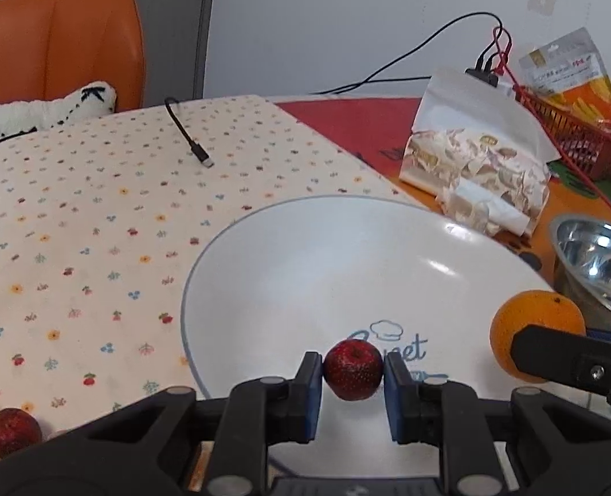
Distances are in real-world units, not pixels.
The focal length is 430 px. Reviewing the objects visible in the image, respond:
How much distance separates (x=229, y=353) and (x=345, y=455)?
0.221 feet

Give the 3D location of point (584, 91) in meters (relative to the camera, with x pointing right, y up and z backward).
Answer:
(0.442, 0.260, -0.548)

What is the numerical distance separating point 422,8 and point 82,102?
0.725 meters

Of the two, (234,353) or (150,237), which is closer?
(234,353)

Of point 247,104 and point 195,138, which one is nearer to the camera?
point 195,138

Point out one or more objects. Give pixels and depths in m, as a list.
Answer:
- white plate [269, 279]: 0.234 m

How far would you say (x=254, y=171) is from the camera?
375 millimetres

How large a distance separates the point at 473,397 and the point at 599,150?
0.602m

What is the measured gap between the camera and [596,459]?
0.054m

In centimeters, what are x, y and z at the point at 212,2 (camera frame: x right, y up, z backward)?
(-40.7, 100.1, -151.2)

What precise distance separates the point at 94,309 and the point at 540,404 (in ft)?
0.728

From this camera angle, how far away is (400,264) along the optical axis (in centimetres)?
26.3

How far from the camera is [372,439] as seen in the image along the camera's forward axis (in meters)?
0.173

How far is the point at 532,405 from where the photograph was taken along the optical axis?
8.1cm

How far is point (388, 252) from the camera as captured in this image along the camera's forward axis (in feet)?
0.874

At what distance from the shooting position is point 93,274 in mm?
243

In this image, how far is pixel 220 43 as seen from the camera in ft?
5.036

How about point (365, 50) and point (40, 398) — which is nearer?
point (40, 398)
